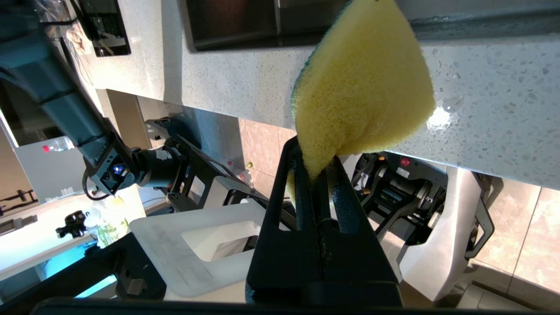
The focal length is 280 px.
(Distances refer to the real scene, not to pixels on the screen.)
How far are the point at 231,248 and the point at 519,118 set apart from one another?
18.09 inches

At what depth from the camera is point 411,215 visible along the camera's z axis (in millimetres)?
1087

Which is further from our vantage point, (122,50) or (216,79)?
(122,50)

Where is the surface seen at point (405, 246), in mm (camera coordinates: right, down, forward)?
(480, 334, 1082)

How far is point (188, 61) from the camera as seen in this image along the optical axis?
522mm

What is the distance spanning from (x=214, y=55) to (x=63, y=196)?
67.47 inches

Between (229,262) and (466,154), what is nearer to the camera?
(466,154)

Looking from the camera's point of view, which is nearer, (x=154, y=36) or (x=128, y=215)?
(x=154, y=36)

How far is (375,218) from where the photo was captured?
1.08 metres

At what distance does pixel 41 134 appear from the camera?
1351 millimetres

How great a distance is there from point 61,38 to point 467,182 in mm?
1575

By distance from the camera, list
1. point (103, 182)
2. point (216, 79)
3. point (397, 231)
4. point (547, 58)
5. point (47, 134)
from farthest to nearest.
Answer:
point (47, 134) → point (397, 231) → point (103, 182) → point (216, 79) → point (547, 58)

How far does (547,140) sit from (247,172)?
6.603 feet

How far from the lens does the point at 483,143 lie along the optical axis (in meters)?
0.22

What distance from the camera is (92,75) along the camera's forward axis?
3.505 ft

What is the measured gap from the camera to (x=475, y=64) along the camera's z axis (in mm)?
211

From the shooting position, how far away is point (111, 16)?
879 millimetres

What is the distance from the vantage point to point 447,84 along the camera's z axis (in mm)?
228

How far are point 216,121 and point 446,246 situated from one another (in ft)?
5.87

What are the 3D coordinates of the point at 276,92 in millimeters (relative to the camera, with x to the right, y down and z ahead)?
(-6, -89, 378)

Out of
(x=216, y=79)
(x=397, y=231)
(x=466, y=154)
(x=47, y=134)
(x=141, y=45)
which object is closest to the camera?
(x=466, y=154)

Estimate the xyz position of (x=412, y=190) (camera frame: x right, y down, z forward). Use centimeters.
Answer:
(47.1, 11.0, 100.5)

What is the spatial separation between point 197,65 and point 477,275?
1.30 meters
